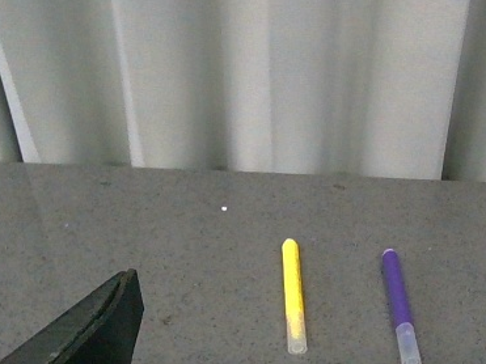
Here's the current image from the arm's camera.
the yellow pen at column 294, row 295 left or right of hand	left
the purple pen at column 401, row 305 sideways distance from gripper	right by 3.2 inches
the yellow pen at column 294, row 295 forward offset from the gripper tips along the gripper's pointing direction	10.9 inches
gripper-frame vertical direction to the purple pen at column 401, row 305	down
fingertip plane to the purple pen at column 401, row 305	10.4 inches
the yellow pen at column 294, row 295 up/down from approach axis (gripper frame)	down by 9.8 inches
